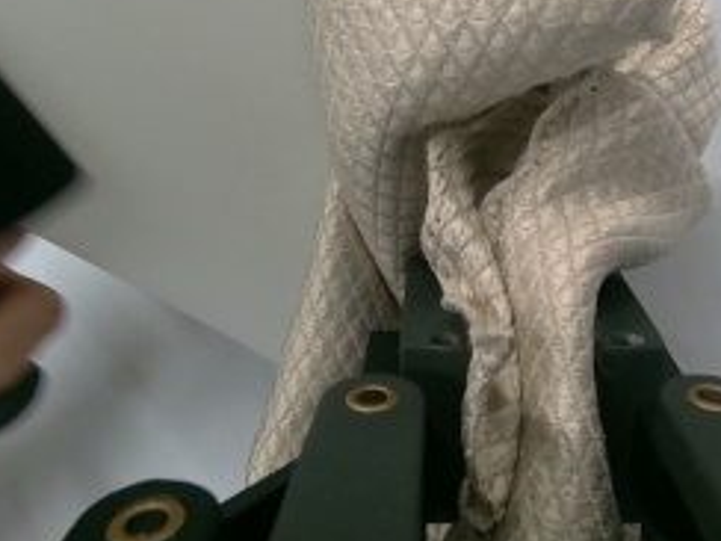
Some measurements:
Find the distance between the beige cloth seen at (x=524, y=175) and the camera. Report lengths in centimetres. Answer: Looks like 8.3 cm.
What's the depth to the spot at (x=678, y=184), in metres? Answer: Roughly 0.087 m from the viewpoint.
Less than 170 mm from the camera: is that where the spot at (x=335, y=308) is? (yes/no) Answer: yes
